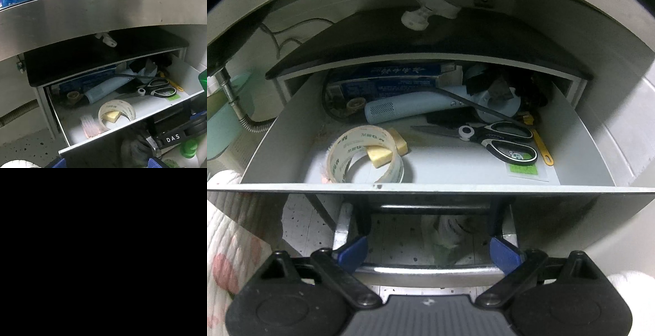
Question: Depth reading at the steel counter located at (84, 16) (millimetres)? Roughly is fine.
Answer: Approximately 244 mm.

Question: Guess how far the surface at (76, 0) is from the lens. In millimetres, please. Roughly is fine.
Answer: Close to 224 mm.

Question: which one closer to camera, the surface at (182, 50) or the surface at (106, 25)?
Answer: The surface at (106, 25) is closest.

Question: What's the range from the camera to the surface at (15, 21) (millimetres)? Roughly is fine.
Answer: It's roughly 198 mm from the lens.

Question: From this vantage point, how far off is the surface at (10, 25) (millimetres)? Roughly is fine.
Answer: Estimated at 198 mm.

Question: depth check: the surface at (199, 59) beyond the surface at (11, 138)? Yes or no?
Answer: No.

